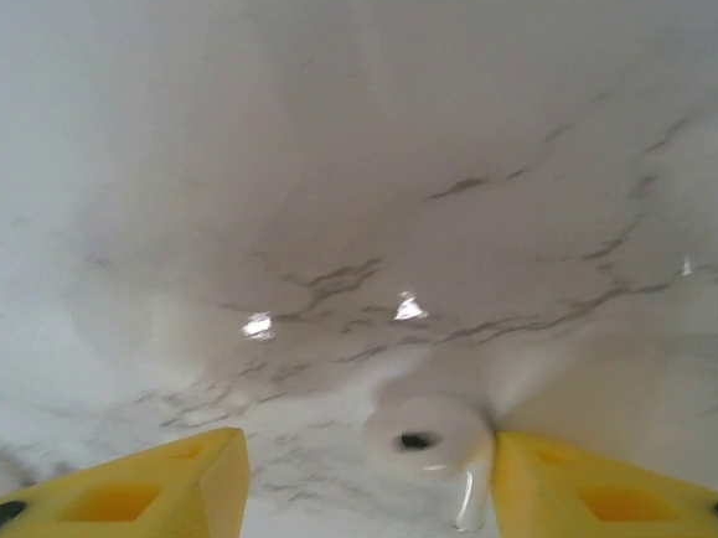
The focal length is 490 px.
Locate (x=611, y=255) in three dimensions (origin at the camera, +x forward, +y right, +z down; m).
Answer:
(0.068, 0.036, -0.002)

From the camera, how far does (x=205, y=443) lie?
0.08m

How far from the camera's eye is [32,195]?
0.09m

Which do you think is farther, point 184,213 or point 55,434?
point 55,434

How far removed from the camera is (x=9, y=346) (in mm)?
116

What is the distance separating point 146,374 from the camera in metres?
0.11

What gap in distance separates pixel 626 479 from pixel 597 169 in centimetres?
4.5

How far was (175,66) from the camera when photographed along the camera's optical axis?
0.234ft

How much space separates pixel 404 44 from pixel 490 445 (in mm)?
70

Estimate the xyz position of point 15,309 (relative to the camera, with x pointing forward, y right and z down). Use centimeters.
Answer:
(10.9, -7.6, 0.9)

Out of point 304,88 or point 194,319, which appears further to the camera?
point 194,319

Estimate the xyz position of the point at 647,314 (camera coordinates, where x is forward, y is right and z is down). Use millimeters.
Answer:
(71, 43, 7)

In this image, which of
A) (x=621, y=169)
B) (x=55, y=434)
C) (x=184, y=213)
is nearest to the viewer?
(x=621, y=169)

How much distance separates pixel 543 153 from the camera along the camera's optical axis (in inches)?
2.52

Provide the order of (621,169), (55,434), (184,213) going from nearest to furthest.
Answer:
(621,169)
(184,213)
(55,434)

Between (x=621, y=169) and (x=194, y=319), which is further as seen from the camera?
(x=194, y=319)

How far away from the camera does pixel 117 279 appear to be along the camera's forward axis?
9.6 centimetres

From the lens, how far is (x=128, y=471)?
0.07 meters

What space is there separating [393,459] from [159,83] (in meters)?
0.08

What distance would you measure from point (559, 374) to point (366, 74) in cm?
5.7

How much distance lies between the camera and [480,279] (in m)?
0.08

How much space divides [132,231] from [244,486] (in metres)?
0.05
